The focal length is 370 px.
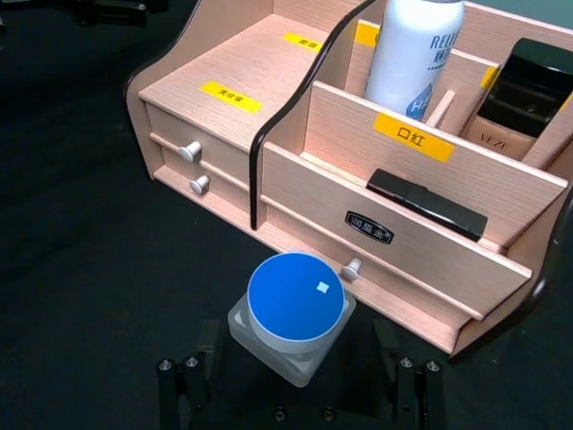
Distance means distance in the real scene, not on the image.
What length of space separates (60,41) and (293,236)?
41.8cm

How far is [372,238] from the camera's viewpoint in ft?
0.733

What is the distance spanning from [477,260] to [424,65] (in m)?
0.113

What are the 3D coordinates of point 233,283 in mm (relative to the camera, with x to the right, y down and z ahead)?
(-38, 49, 265)

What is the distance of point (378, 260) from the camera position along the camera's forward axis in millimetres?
235

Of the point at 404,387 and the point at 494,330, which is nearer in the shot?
the point at 404,387

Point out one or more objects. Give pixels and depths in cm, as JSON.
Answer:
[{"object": "box", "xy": [253, 77], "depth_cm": 28.6}, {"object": "jar", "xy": [296, 309], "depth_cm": 19.9}]

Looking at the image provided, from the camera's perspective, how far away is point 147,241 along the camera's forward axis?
0.925ft

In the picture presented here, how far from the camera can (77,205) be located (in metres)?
0.300

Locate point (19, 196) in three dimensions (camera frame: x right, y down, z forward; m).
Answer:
(-0.222, -0.015, 0.302)

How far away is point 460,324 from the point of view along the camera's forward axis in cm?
24.1

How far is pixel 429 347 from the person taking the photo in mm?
246

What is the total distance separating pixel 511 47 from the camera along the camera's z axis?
0.268 meters

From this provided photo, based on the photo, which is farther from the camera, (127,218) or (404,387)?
(127,218)

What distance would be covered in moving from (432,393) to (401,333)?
0.422ft

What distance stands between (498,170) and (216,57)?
0.733 ft

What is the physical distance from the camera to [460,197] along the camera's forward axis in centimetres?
23.8
